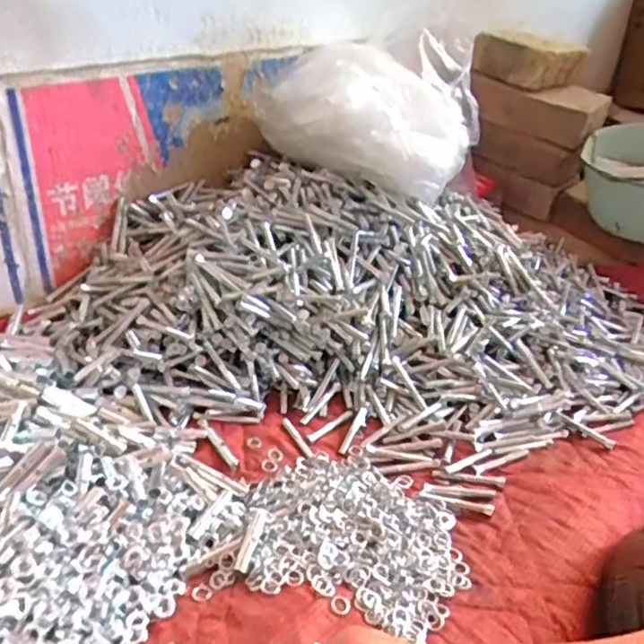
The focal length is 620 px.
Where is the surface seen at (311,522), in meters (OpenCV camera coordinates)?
(-0.007, 0.144, 0.449)

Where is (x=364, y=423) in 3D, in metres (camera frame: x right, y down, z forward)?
(0.038, 0.091, 0.559)

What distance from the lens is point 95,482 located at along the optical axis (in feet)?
1.461

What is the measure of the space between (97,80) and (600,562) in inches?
22.33

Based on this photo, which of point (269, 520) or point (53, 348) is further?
point (53, 348)

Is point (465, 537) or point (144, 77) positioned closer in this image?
point (465, 537)

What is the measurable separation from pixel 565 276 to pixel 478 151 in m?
0.248

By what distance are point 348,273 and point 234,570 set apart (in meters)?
0.299

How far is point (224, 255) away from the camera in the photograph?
57.6cm

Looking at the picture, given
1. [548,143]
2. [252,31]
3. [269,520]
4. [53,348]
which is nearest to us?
[269,520]

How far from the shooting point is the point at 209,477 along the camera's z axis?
47.7cm

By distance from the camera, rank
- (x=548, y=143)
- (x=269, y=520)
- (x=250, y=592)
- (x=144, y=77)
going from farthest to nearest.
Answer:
(x=548, y=143) > (x=144, y=77) > (x=269, y=520) > (x=250, y=592)

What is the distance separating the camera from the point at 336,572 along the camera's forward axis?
41.3cm

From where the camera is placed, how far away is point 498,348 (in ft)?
2.048

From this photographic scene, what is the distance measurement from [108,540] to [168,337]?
190 mm

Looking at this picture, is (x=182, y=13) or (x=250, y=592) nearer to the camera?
(x=250, y=592)

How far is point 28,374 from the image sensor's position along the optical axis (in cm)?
49.3

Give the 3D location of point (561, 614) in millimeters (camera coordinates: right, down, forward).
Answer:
(160, 195, 414)

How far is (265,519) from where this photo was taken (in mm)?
450

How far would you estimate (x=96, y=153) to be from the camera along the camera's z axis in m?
0.582

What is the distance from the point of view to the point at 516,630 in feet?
1.306

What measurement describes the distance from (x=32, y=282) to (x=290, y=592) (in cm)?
37.4

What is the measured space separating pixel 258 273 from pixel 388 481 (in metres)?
0.220
